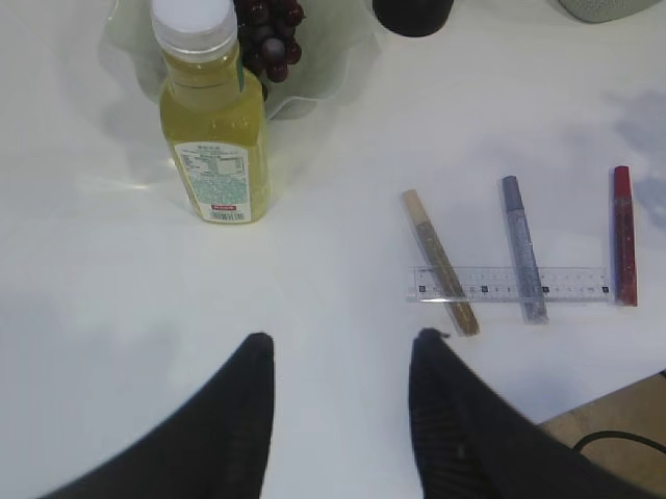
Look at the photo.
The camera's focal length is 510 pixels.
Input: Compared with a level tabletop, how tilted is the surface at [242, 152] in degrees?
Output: 89
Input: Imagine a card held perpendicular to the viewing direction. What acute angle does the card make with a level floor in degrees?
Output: 21
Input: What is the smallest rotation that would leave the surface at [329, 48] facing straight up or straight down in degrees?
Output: 49
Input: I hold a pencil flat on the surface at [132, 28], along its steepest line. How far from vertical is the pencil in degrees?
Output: 63
